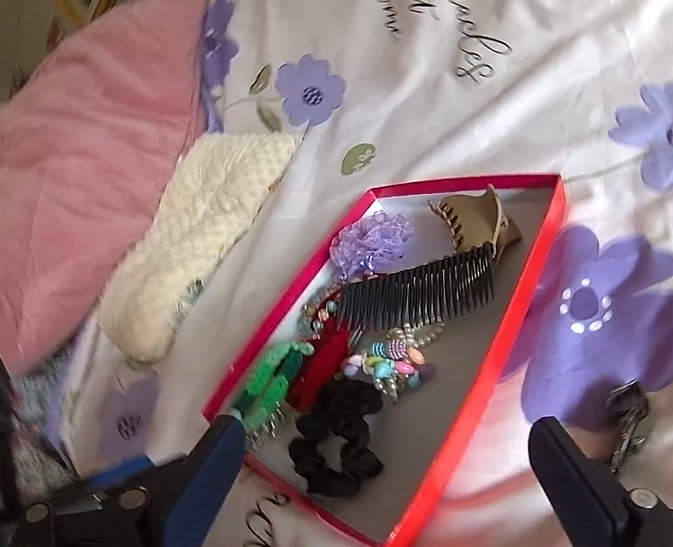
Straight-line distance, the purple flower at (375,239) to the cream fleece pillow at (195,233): 34.2 centimeters.
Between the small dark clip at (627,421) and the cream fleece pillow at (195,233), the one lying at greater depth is the cream fleece pillow.
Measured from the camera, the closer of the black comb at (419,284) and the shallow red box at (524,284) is the shallow red box.
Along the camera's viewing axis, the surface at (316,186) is 53.2 centimeters out.
